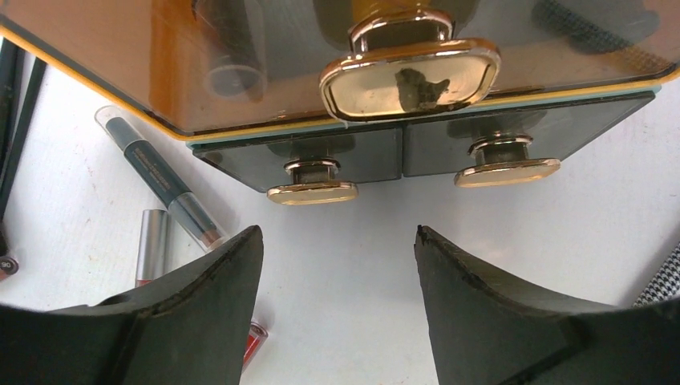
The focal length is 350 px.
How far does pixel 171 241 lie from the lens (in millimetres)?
201

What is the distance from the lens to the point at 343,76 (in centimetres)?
7.4

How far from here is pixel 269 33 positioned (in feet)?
0.245

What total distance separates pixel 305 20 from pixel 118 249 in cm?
19.7

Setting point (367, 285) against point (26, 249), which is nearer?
point (367, 285)

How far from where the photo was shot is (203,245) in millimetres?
187

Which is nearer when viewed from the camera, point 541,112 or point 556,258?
point 541,112

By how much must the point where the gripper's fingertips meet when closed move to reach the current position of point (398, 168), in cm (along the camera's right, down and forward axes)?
(2.8, -3.0, 0.9)

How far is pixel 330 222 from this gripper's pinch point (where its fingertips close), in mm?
39

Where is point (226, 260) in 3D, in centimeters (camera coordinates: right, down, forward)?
(-3.5, 2.0, 10.5)

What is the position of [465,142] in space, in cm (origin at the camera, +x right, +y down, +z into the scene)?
(4.8, -2.0, 13.3)

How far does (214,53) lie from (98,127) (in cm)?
20.1

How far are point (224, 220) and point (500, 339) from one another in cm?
16.4

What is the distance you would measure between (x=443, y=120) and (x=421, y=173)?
0.058 meters

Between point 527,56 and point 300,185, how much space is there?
3.58 inches

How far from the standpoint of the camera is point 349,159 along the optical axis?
5.67 inches

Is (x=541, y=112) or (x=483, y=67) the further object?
(x=541, y=112)

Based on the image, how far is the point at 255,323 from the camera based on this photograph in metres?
0.181

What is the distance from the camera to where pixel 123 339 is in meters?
0.055

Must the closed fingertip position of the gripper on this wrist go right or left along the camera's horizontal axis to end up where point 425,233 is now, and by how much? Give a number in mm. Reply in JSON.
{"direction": "right", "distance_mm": 34}

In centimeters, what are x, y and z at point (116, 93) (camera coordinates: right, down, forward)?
(-6.2, -2.8, 9.4)

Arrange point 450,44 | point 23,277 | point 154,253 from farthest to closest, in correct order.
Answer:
point 23,277
point 154,253
point 450,44

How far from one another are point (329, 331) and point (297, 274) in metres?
0.033

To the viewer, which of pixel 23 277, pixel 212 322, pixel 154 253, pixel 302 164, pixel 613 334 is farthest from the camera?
pixel 23 277

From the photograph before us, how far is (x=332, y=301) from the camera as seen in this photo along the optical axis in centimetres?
17.9

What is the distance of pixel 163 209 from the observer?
0.208 metres

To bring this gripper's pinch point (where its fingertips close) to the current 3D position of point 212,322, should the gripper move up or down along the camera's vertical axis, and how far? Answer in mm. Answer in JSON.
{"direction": "down", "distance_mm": 17}
